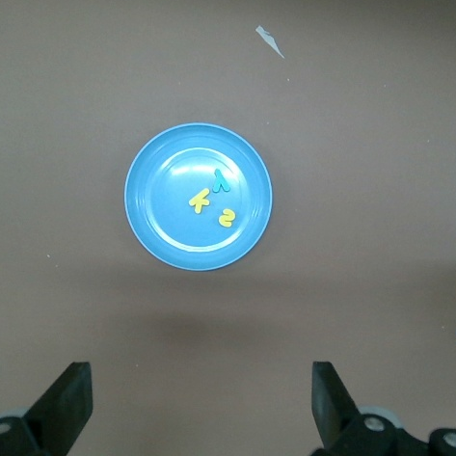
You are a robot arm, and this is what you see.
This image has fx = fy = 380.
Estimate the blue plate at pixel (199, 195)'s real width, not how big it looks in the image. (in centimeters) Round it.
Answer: 20 centimetres
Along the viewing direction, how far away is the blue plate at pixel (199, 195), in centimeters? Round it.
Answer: 52 centimetres
